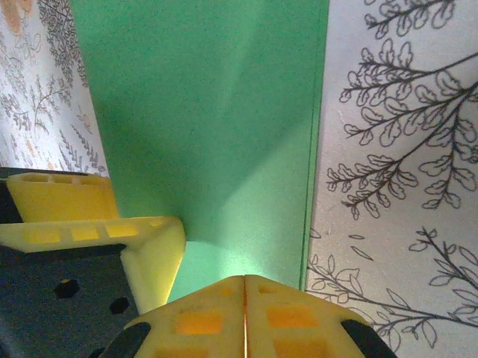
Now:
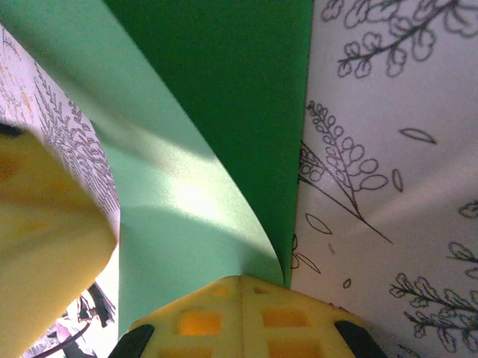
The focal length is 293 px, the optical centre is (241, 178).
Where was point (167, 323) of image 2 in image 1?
on the gripper
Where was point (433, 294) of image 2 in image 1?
[351, 174]
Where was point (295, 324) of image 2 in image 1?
on the gripper
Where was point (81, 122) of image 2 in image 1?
[98, 165]
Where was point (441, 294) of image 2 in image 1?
[354, 170]
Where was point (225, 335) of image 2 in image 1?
on the gripper
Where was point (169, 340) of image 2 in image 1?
on the gripper
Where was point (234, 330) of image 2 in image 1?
on the gripper
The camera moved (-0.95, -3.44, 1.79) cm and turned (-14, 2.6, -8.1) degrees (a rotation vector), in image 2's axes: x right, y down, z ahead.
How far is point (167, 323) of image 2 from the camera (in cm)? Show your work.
In image 1: it moves with the camera, so can't triangulate
Depth by eye: about 6.3 cm
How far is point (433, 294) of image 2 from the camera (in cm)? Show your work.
In image 1: (351, 174)
Lens distortion: small
Corrected for the turn = (351, 174) rotated by (14, -2.6, 8.1) degrees = (343, 117)
Disparity in y = 117 - 294 = -177 px
Pixels from centre = 117 - 178 = -61 px
Depth = (focal length * move down - pixels from centre * move ahead) / disparity = (293 * (-3.44) - (-61) * 1.79) / (-177) = (-1007.92 - (-109.19)) / (-177) = -898.73 / (-177) = 5.1 cm
